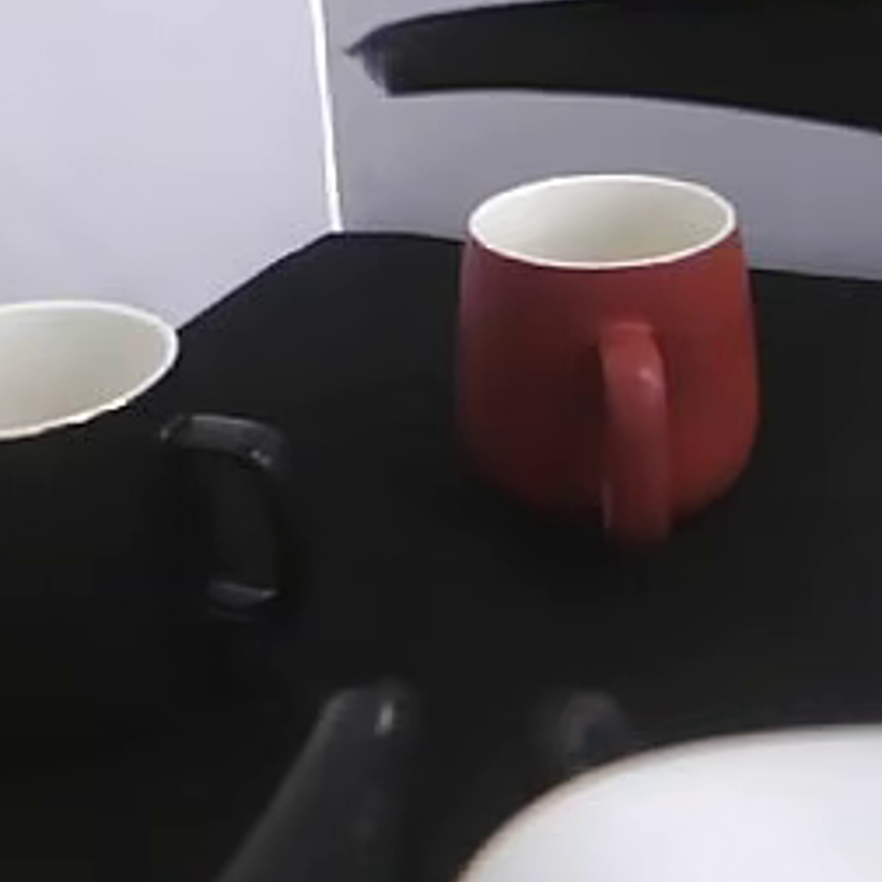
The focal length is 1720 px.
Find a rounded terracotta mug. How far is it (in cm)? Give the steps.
Pixel: (607, 379)
Edges: (460, 360), (754, 360)
Apparent size = 754 - 460 = 294 px
Actual size ~ 8.6 cm
Depth = focal length * actual size / apparent size = 1720 * 8.6 / 294 = 50.3 cm
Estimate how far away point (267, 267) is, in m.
0.72
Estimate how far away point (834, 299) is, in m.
0.64
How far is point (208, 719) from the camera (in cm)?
42.7
